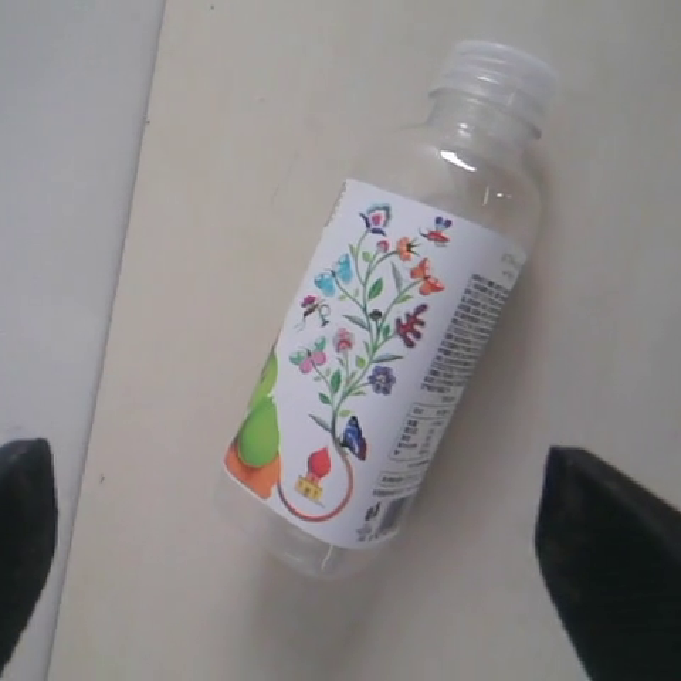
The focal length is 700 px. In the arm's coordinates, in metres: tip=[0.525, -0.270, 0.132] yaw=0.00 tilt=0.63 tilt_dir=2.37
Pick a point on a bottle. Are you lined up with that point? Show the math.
Bottle: pixel (432, 227)
Going straight down, the gripper lands at: (501, 421)
Error right in the picture ≈ -0.006 m
Error up in the picture ≈ 0.063 m
Picture right, in the arm's axes = (cos(yaw), sin(yaw)) = (cos(0.00), sin(0.00)) = (1.000, 0.000)
Picture up, in the arm's axes = (-sin(yaw), cos(yaw)) = (0.000, 1.000)
Move = error right × picture right + error up × picture up = -0.006 × (1.000, 0.000) + 0.063 × (0.000, 1.000) = (-0.006, 0.063) m
Goal = tip + move = (0.525, -0.270) + (-0.006, 0.063) = (0.519, -0.207) m
Length of the move = √((-0.006)² + 0.063²) = 0.063 m
Lined up (within 0.02 m)? 0.063 ≥ 0.02, so no
